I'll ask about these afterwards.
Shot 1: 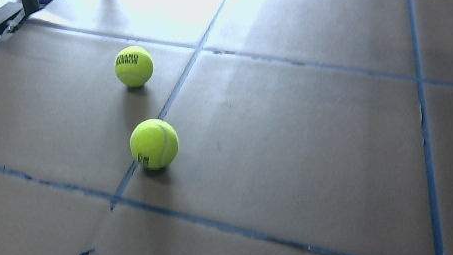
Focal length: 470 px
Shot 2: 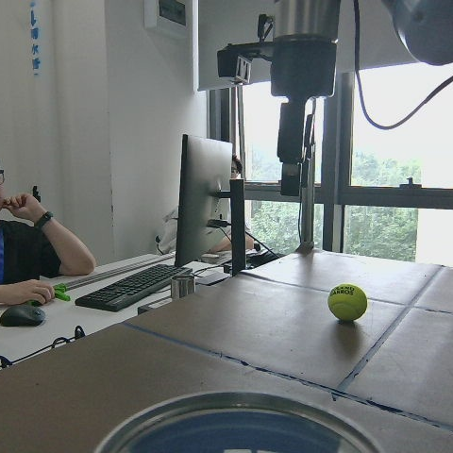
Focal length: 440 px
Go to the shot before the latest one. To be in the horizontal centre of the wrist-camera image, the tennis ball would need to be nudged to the right.
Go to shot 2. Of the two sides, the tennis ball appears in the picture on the right.
